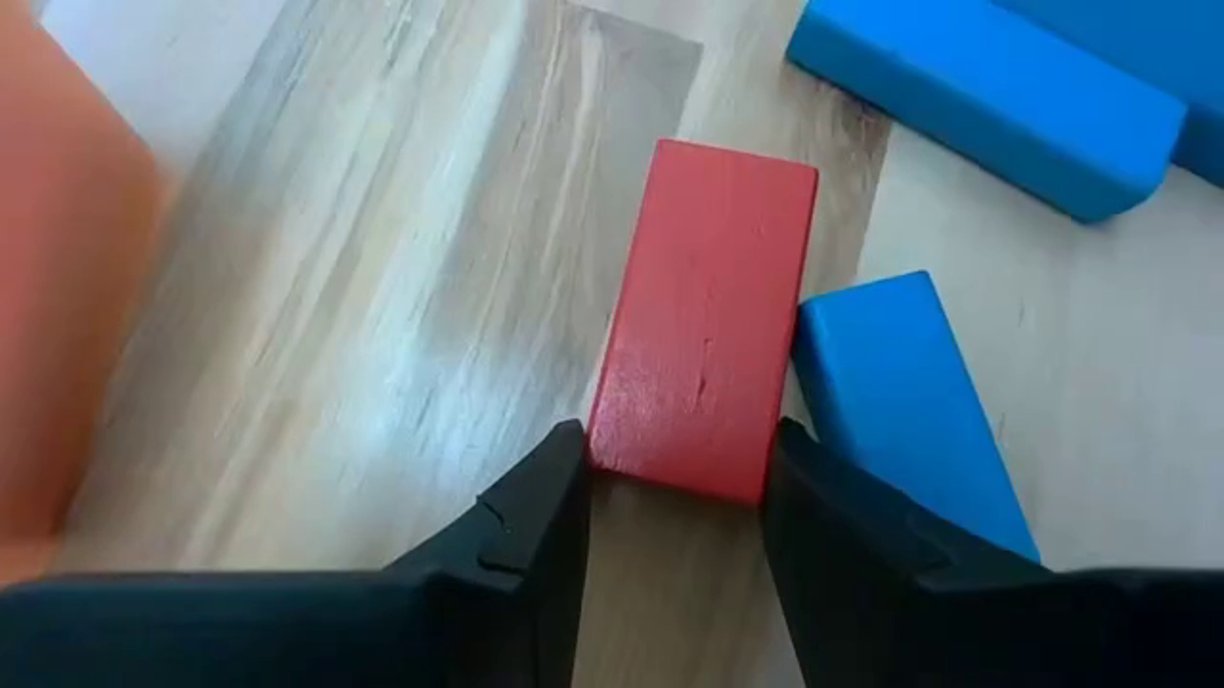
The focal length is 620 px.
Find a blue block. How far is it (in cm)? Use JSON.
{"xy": [899, 417], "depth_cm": 10.2}
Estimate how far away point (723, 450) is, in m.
0.095
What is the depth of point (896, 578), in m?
0.060
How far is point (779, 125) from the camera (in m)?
0.129
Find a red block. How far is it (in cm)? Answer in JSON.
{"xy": [699, 344], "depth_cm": 9.9}
